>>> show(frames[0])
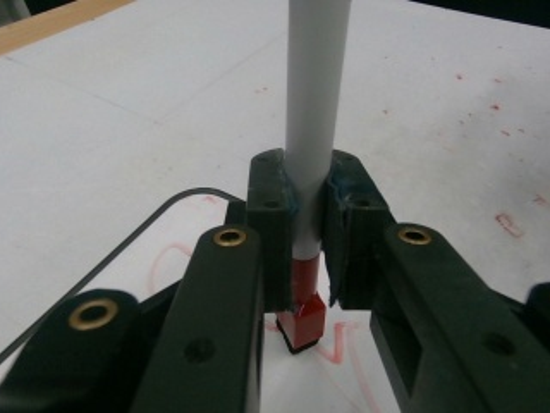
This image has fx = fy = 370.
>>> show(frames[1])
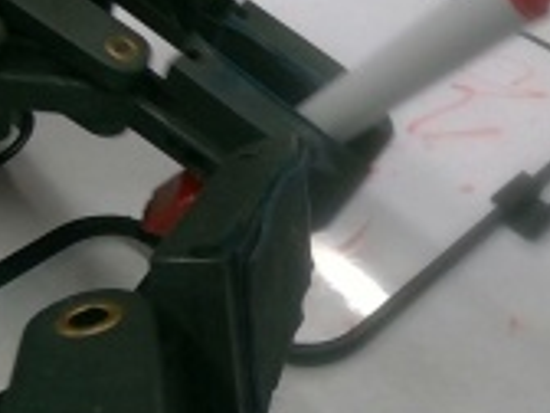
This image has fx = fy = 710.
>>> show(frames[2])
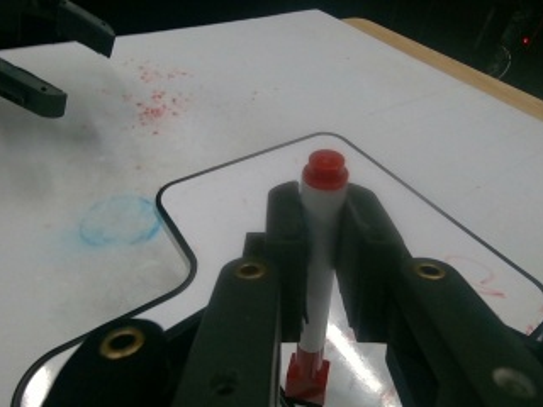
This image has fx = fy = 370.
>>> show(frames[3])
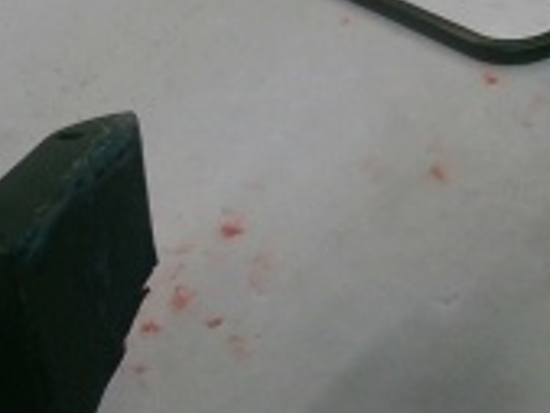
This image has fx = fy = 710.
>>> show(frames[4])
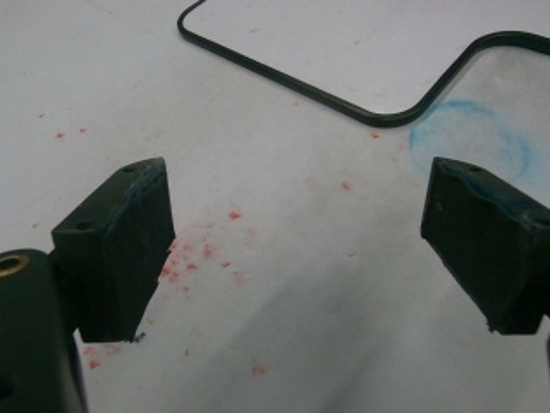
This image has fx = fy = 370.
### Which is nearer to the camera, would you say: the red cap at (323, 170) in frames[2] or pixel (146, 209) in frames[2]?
The red cap at (323, 170) in frames[2]

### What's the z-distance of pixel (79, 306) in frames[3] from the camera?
8.8 cm

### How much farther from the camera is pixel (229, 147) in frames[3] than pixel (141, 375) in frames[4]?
4.2 cm

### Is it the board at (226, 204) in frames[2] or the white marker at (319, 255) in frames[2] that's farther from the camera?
The board

